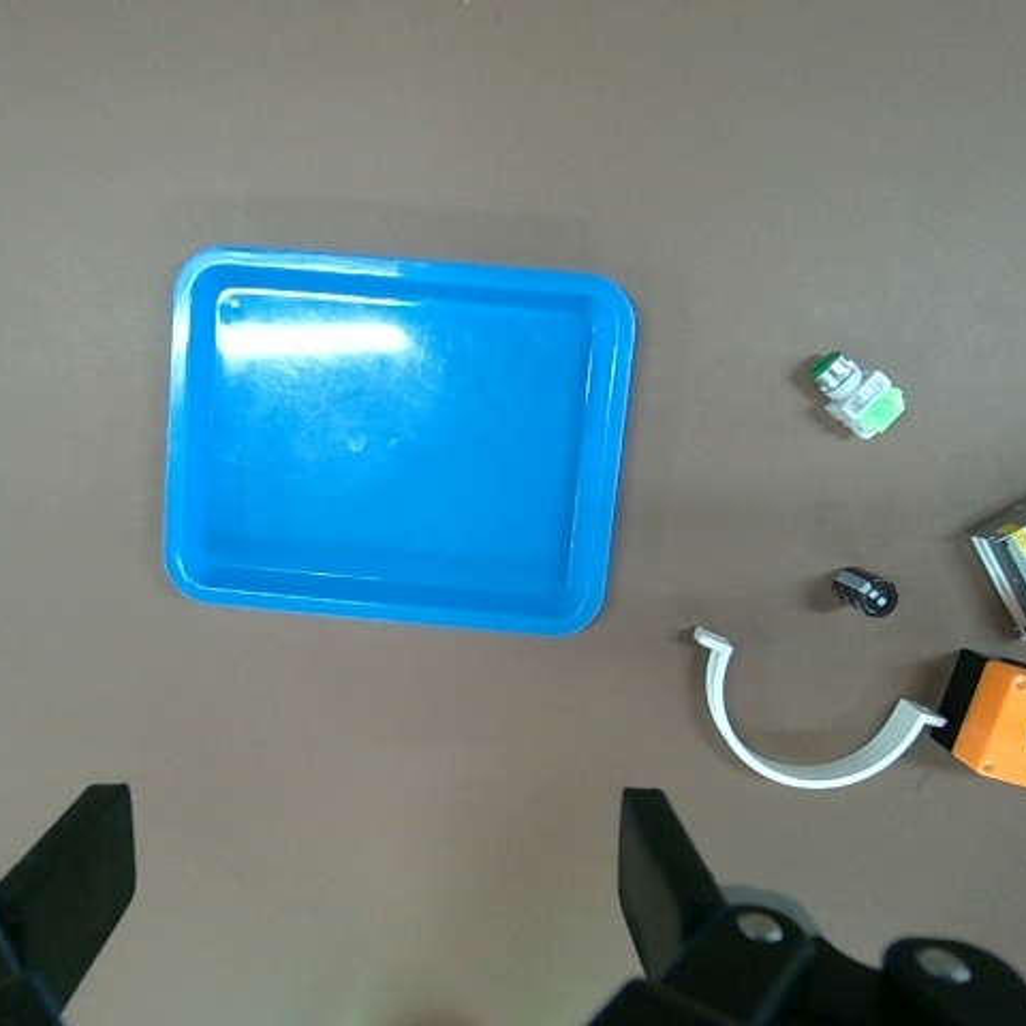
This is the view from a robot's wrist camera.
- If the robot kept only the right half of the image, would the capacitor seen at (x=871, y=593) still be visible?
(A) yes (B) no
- A
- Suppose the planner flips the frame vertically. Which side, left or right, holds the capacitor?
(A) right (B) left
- A
